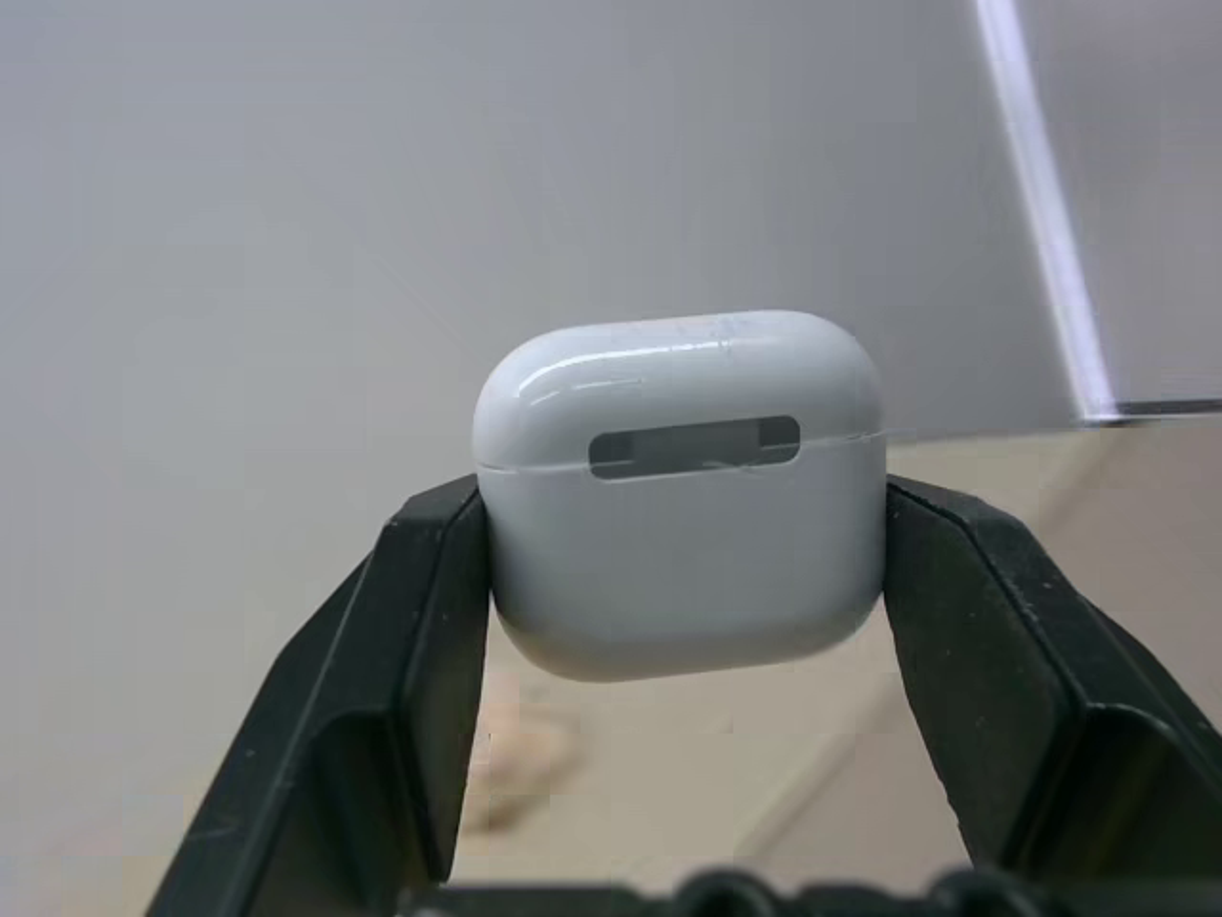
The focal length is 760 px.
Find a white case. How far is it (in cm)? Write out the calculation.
Pixel: (680, 490)
Edge pixels: (489, 515), (884, 474)
Size in pixels = sqrt((884 - 489)**2 + (515 - 474)**2) = 397 px
Actual size ~ 4.7 cm
Distance from the camera = focal length * actual size / size in pixels = 760 * 4.7 / 397 = 9.0 cm
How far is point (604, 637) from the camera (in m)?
0.090
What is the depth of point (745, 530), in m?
0.088
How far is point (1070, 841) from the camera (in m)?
0.064
